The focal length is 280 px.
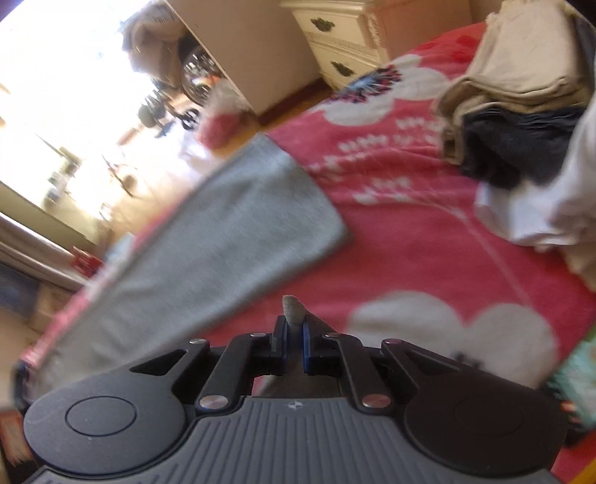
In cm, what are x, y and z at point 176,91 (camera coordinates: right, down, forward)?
(-77.1, -106.2, 144.2)

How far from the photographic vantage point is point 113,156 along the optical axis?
225.8 cm

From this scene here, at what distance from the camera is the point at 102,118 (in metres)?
2.160

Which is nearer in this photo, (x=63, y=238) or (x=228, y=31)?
(x=228, y=31)

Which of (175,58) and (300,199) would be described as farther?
(175,58)

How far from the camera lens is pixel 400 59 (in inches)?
13.77

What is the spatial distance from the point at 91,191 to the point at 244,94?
165.0cm

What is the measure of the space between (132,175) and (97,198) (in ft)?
1.335

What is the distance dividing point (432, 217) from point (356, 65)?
72.1cm

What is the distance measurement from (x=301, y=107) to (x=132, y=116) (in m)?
2.185

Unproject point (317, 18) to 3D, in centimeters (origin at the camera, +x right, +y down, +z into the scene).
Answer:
(6.4, -74.2, 62.9)

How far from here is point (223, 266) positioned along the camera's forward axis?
32.6 cm

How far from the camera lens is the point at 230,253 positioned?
330 mm

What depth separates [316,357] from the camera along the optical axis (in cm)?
8.8

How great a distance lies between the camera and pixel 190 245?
0.369 meters

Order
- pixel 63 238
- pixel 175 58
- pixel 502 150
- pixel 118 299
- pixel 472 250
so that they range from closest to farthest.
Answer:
pixel 502 150 < pixel 472 250 < pixel 118 299 < pixel 175 58 < pixel 63 238

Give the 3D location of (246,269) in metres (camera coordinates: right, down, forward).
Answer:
(-0.056, 0.014, 0.308)

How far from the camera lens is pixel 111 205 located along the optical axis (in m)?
1.923

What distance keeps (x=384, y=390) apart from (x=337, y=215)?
8.84 inches

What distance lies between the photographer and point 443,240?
23.1cm

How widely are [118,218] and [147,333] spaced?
1.817 meters

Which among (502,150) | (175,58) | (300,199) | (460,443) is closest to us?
(460,443)

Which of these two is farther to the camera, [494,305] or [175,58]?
[175,58]
